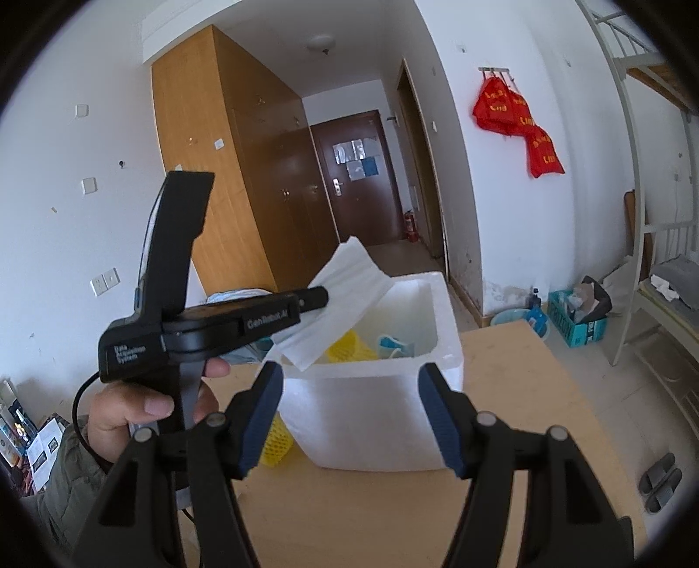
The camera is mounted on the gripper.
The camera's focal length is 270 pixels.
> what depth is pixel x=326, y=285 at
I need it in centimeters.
23.6cm.
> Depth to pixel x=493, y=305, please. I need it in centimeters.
148.5cm.
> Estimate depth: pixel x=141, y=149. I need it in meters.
1.115m.
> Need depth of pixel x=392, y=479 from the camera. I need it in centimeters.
24.5cm.
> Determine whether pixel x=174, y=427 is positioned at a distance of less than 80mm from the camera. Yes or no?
No.
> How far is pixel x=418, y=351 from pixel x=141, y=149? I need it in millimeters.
1908mm.
